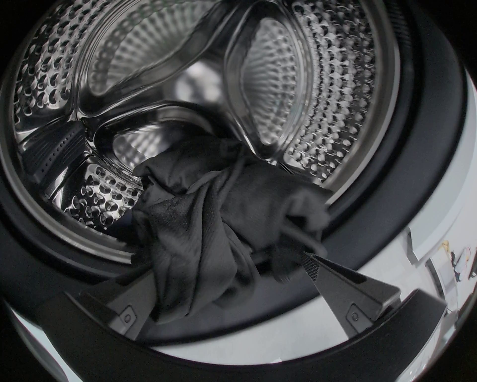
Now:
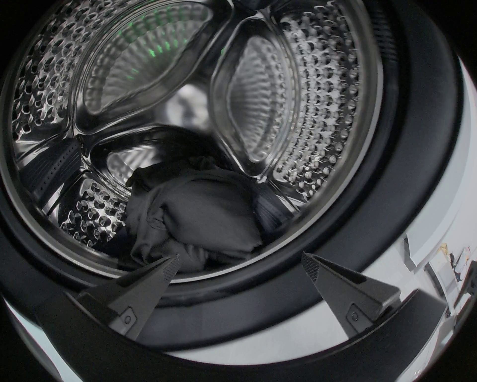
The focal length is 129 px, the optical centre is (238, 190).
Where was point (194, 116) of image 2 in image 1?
[205, 95]
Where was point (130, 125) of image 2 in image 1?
[136, 105]
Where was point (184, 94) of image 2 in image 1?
[194, 74]
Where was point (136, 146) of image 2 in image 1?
[142, 126]
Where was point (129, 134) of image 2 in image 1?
[135, 114]
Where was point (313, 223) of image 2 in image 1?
[331, 200]
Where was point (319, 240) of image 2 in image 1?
[338, 217]
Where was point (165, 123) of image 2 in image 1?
[173, 102]
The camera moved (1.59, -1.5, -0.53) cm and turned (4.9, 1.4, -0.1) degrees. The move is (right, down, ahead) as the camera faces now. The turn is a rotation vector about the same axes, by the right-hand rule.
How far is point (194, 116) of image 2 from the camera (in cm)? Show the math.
In image 1: (205, 95)
Lens distortion: too large to triangulate
Depth ≈ 20.3 cm
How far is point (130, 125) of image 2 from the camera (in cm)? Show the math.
In image 1: (136, 105)
Lens distortion: too large to triangulate
Depth ≈ 17.3 cm
